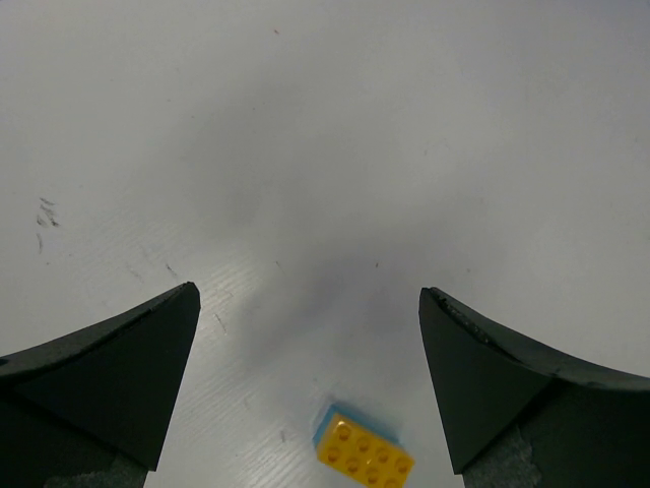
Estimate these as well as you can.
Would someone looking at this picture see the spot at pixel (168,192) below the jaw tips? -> No.
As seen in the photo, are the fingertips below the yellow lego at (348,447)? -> No.
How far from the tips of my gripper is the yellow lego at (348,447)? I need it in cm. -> I'd put it at 17.7 centimetres.
